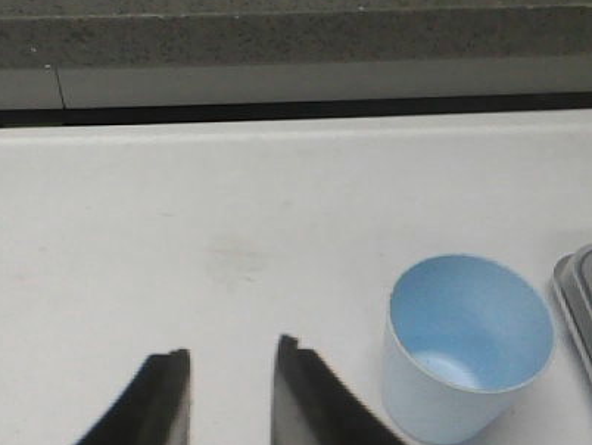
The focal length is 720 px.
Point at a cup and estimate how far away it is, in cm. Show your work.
Pixel: (470, 330)
Endpoints: (465, 438), (472, 256)
Apparent size = √((472 − 465)² + (438 − 256)²) = 182 px
Physical size ≈ 9.0 cm
Depth = focal length × physical size ÷ apparent size = 720 × 9.0 ÷ 182 = 35.6 cm
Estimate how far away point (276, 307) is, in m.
0.436
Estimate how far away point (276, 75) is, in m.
0.505
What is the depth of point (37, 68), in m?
0.504
